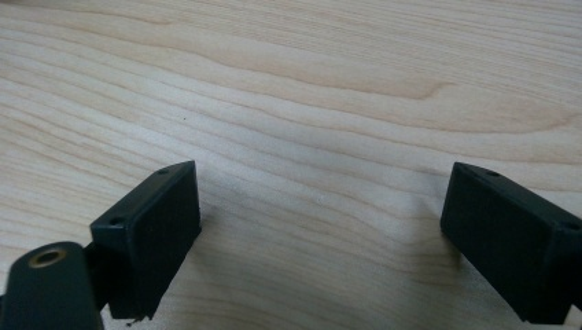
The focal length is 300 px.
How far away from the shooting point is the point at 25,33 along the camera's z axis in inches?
5.73

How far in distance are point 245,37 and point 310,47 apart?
32mm

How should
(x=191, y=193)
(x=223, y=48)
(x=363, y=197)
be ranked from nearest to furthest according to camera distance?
(x=191, y=193), (x=363, y=197), (x=223, y=48)

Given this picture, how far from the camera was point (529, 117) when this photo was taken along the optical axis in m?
0.12

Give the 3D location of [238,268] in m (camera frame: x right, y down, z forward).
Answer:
(-0.017, 0.033, 0.094)

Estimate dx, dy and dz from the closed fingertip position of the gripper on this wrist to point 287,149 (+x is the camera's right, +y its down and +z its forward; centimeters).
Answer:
(-1.0, -1.2, 0.2)

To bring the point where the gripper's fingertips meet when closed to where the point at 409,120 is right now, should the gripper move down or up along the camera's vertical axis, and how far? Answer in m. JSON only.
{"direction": "up", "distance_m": 0.024}

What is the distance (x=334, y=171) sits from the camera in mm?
110

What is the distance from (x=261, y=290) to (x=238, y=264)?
0.036ft

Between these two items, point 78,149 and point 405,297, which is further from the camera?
point 78,149

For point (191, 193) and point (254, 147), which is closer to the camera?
point (191, 193)

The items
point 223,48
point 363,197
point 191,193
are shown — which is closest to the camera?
point 191,193

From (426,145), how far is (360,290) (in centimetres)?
6.0

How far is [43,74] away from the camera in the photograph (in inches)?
5.24

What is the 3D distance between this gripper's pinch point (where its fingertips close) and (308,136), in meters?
0.02

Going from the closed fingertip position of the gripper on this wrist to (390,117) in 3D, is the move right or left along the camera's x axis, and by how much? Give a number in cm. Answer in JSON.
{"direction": "right", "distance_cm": 3.2}

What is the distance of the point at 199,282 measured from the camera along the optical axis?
3.63 inches

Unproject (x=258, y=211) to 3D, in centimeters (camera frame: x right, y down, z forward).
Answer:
(-1.1, 1.6, 10.3)

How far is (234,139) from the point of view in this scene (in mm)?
116

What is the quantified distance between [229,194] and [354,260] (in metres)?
0.05

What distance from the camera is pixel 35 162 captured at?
0.368 feet

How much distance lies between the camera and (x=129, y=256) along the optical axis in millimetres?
58

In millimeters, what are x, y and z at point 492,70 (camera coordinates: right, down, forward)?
(89, -42, 131)

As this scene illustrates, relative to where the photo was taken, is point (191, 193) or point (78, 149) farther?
point (78, 149)

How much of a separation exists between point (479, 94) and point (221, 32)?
120 millimetres

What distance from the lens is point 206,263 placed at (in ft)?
0.31

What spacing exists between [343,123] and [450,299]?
70 mm
